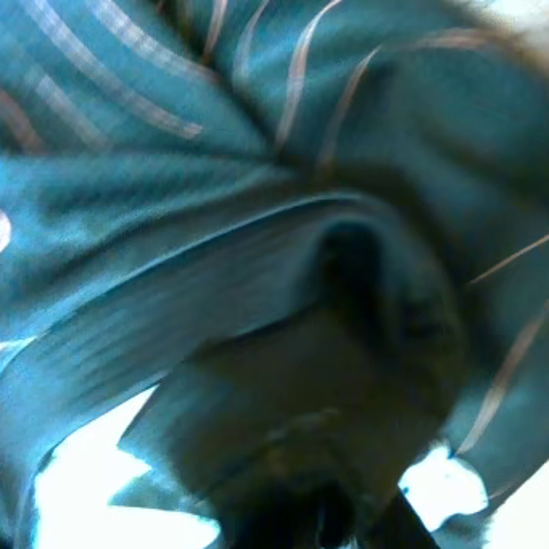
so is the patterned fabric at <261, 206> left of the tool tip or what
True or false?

true

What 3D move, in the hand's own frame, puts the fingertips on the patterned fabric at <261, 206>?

0.5 inches left, 1.7 inches up and 1.1 inches forward

